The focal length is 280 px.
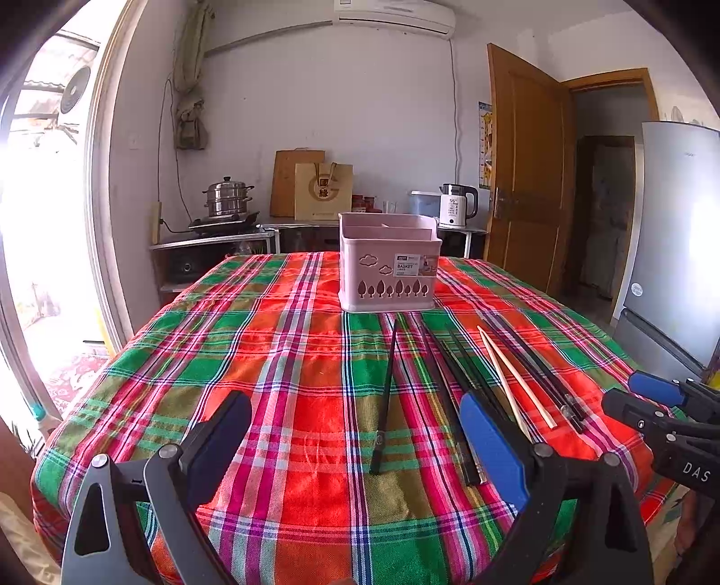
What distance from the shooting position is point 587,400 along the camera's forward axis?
215 millimetres

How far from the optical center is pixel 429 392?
0.249 meters

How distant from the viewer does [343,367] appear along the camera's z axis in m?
0.284

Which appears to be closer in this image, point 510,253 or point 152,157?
point 152,157

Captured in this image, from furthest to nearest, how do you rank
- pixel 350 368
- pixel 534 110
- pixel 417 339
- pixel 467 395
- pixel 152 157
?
pixel 534 110
pixel 152 157
pixel 417 339
pixel 350 368
pixel 467 395

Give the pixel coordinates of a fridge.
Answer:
(675,242)

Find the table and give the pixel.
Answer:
[271,359]

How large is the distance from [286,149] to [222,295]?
1.453m

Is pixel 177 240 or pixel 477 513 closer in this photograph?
pixel 477 513

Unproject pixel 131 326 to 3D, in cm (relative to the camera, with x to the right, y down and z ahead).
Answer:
(-114.2, 5.5, 105.7)

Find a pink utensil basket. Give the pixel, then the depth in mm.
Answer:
(387, 266), 387 mm

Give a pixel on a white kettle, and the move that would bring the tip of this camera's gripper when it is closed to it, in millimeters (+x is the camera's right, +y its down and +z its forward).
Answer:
[454, 206], offset (503, -594, 1153)

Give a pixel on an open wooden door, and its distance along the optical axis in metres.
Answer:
(526, 171), 1.241 metres

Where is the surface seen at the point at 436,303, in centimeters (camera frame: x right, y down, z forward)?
(13.3, -1.9, 44.7)

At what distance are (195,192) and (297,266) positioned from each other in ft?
4.721

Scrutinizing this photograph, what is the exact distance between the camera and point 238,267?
61.2cm

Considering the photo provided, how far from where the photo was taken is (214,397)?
0.736 ft

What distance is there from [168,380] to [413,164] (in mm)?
1794

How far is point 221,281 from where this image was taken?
0.519 m

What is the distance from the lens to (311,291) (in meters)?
0.467

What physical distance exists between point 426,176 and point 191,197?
1.569 meters

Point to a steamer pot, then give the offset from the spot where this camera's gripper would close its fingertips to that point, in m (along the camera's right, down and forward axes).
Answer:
(227, 197), offset (-0.693, -0.665, 1.137)

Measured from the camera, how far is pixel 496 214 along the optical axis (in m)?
1.322
